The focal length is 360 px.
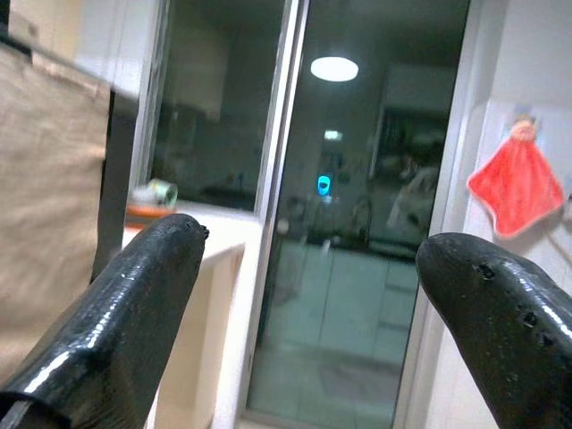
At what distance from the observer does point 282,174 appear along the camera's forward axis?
1174 millimetres

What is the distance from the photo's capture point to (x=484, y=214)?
3.285 ft

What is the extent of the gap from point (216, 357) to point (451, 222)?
814 millimetres

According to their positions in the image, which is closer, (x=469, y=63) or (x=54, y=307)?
(x=54, y=307)

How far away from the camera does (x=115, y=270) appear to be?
69 millimetres

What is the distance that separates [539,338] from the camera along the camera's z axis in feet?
0.202

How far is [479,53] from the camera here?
41.07 inches

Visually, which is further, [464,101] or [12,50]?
[464,101]

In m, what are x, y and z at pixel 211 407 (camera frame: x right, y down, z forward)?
(-0.240, 0.604, 1.112)

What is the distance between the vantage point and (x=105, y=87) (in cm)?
50.4

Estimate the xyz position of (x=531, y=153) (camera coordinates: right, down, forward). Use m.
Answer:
(0.627, -0.153, 0.934)

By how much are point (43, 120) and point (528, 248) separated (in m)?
1.117

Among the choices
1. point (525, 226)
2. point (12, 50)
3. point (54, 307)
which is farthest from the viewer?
point (525, 226)

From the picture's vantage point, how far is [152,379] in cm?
6.9

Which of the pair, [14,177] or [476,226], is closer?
[14,177]

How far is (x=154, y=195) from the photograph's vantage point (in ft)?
3.331

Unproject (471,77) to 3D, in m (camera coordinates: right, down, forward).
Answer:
(0.534, -0.396, 1.055)

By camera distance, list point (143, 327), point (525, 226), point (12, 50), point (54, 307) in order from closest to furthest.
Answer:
1. point (143, 327)
2. point (12, 50)
3. point (54, 307)
4. point (525, 226)

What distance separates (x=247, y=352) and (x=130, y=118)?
0.854 m

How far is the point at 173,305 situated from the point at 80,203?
0.482m

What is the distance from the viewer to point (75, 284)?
1.623 feet

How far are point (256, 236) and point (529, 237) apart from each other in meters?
0.766

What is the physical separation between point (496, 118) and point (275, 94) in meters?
0.641
